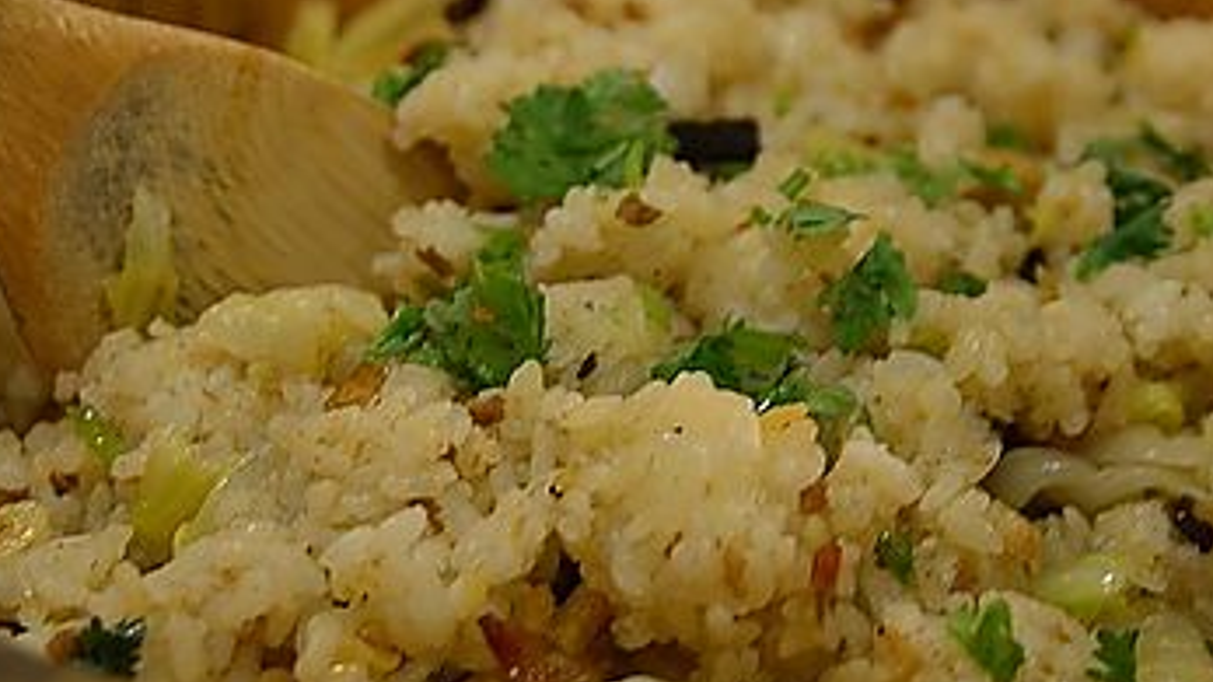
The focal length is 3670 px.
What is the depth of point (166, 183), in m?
0.559
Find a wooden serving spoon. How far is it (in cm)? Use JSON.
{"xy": [29, 71], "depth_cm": 54.5}
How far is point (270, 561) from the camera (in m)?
0.485
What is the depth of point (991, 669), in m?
0.480
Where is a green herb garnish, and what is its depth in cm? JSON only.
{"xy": [760, 372], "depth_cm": 52.6}
